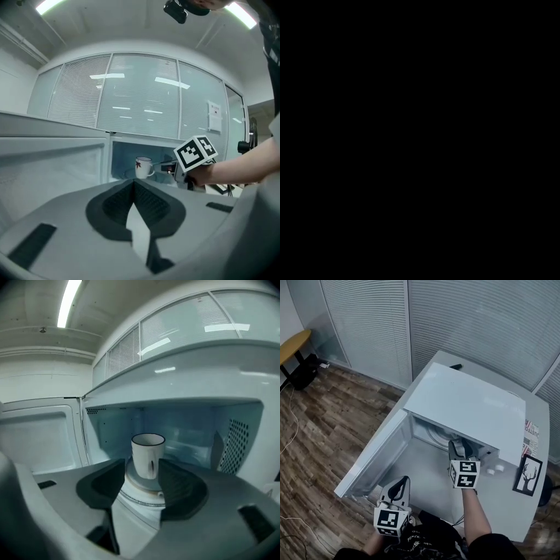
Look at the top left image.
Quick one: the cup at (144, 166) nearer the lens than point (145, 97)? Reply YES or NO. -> YES
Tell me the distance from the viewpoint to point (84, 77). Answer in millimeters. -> The camera sees point (84, 77) at a depth of 936 millimeters.
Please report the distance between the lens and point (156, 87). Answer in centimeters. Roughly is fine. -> Relative to the camera, point (156, 87) sits at a depth of 100 centimeters.
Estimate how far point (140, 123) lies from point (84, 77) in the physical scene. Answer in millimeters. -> A string stretched from point (84, 77) to point (140, 123) would measure 1164 millimeters.
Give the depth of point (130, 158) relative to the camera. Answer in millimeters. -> The distance between the lens and point (130, 158) is 512 millimeters.
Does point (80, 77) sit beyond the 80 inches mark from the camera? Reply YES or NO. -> NO
